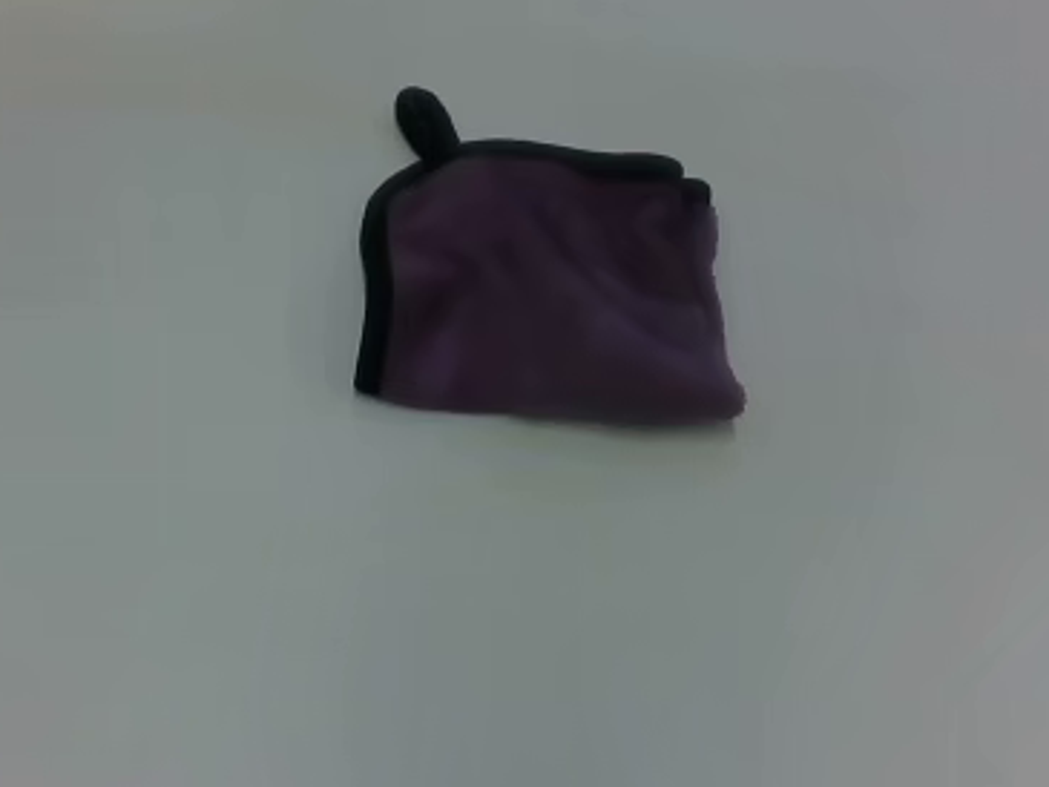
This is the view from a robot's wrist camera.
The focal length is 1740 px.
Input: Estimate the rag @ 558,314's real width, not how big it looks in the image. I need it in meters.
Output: 0.122 m
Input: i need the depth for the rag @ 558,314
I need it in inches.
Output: 22.7 in
